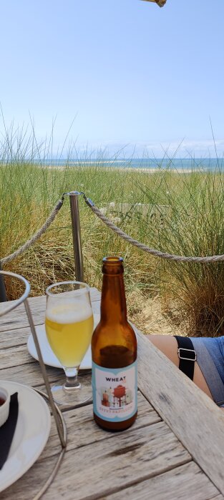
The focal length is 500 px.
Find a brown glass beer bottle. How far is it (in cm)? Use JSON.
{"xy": [114, 354], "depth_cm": 67.5}
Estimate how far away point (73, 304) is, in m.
0.700
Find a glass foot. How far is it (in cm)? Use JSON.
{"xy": [72, 393], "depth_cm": 74.7}
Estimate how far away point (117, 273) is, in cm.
66.8
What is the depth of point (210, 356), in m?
1.194
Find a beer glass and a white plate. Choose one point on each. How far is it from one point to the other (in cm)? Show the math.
Beer glass: at (69, 336), depth ≈ 68.9 cm
White plate: at (49, 351), depth ≈ 84.5 cm
Offset across the image ≈ 7.1 cm
Depth offset = 84.5 - 68.9 = 15.6 cm
Straight-line distance = √(offset across the image² + depth offset²) = √(7.1² + 15.6²) = 17.1 cm
